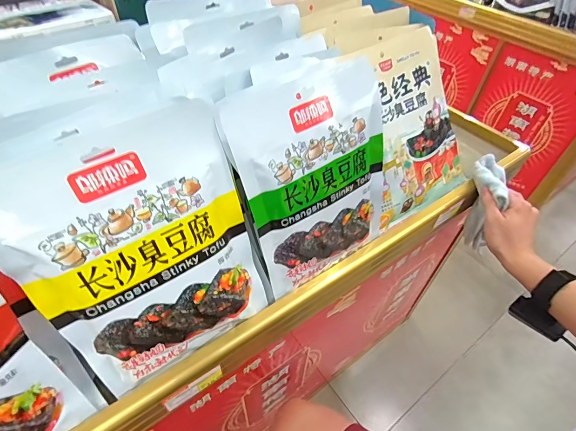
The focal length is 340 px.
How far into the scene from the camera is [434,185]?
57.0cm

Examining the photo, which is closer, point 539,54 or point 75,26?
point 75,26

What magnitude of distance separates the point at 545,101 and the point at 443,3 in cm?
57.9

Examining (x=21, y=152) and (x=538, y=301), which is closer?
(x=21, y=152)

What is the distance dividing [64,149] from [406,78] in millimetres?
447

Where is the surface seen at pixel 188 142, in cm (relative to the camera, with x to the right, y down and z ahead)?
(-8.4, -6.2, 28.8)

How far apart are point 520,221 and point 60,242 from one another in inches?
23.33

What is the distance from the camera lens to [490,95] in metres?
1.509

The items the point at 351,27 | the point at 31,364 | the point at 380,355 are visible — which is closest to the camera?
the point at 31,364

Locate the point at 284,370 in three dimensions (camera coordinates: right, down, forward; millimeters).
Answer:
(-7, 303, 663)

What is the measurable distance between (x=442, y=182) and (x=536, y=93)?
1148 mm

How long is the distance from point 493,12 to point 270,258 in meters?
1.490

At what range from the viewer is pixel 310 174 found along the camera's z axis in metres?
0.354

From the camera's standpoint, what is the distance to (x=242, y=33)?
43.5 centimetres

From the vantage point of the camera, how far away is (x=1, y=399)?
0.265m

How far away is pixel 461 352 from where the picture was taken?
1132 mm

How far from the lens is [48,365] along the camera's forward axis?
0.954 ft

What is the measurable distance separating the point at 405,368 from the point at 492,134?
0.750 metres

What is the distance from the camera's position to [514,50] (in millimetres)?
1333

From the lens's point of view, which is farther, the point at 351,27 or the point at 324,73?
the point at 351,27

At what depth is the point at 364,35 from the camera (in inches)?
21.95

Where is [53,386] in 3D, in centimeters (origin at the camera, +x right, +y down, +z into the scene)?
(-20.6, 15.0, 29.9)

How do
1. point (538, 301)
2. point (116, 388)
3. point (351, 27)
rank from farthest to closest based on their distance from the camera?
point (351, 27), point (538, 301), point (116, 388)
